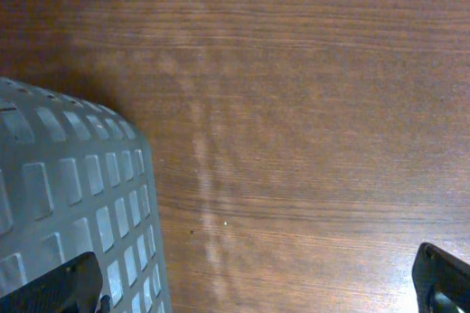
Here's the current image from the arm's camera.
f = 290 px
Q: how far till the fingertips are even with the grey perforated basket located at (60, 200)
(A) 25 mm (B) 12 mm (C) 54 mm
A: (C)
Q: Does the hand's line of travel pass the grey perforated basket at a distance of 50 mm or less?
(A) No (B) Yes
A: (A)
